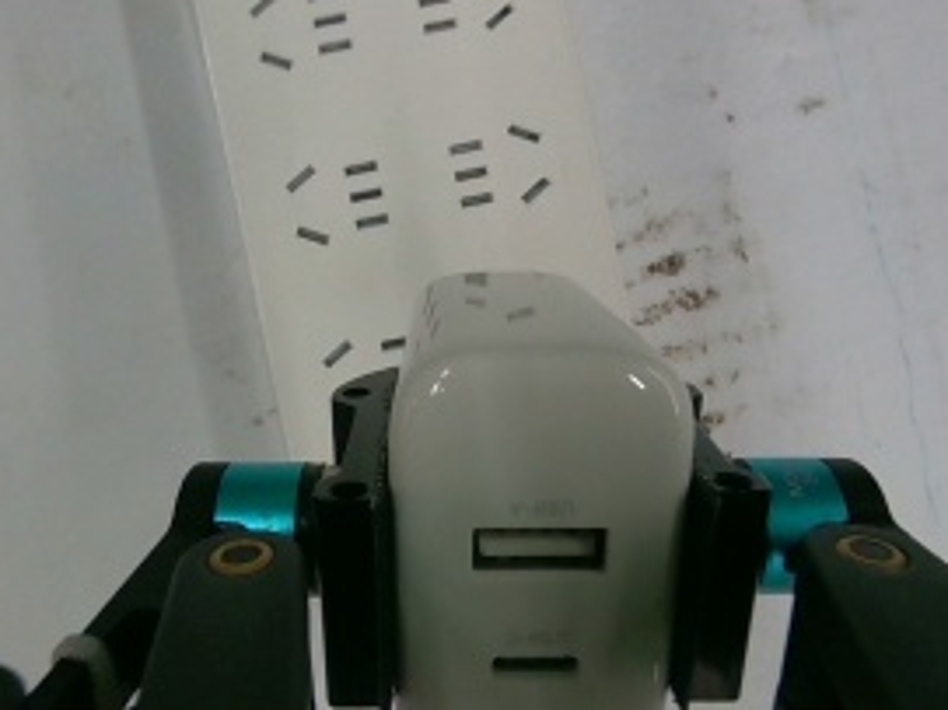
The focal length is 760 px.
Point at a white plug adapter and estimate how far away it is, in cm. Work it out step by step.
Location: (540, 424)
Opposite edges: (397, 529), (680, 529)
Size in the image = 680 - 397 = 283 px
Physical size: about 2.9 cm
Distance from the camera = focal length * physical size / size in the image = 760 * 2.9 / 283 = 7.8 cm
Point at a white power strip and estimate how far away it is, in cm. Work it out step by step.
Location: (397, 75)
Opposite edges: (240, 216), (592, 139)
Size in the image = sqrt((592 - 240)^2 + (216 - 139)^2) = 360 px
Physical size: about 8.5 cm
Distance from the camera = focal length * physical size / size in the image = 760 * 8.5 / 360 = 17.9 cm
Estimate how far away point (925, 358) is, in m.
0.21
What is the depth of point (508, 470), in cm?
7.6
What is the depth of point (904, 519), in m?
0.21
